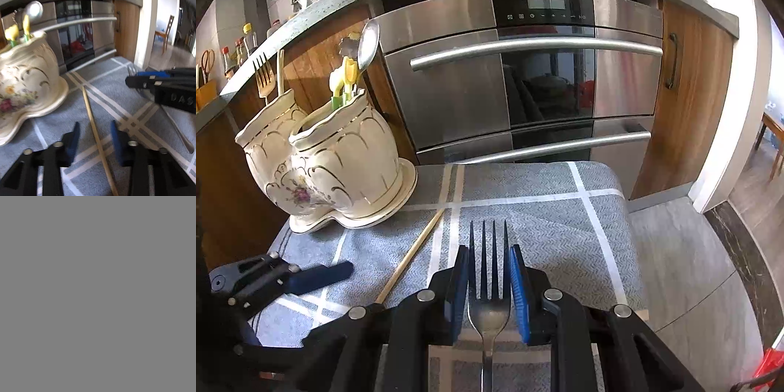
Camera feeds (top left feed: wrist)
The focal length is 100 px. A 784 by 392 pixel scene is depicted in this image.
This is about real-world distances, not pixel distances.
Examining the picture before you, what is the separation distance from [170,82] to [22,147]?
0.205 metres

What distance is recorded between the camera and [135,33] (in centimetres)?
80.2

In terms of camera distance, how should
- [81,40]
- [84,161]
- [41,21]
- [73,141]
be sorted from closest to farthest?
[73,141] < [84,161] < [41,21] < [81,40]

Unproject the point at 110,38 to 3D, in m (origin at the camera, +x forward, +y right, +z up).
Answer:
(0.582, 0.082, 0.380)

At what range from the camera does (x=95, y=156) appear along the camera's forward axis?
0.116 metres

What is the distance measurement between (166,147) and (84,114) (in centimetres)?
13.8

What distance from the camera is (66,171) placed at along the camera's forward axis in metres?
0.100

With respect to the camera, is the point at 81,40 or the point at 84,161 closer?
the point at 84,161

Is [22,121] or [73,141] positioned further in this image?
[22,121]

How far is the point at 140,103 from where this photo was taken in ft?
0.567

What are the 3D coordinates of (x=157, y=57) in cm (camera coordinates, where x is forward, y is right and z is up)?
(151.7, 104.6, 71.5)

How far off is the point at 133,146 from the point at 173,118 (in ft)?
0.422

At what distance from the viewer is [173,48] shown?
2132mm

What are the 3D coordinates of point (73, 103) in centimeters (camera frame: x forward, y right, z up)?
(17.5, -4.1, -0.9)

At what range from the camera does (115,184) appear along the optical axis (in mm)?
90

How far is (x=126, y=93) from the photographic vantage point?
0.624ft

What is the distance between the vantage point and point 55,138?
0.131 metres

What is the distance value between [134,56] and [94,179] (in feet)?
3.730

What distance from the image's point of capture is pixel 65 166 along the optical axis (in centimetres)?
6.6

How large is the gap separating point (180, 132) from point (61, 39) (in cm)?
47.4

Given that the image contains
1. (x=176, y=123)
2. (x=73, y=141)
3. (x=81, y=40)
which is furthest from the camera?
(x=81, y=40)

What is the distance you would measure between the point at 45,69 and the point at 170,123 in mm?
200
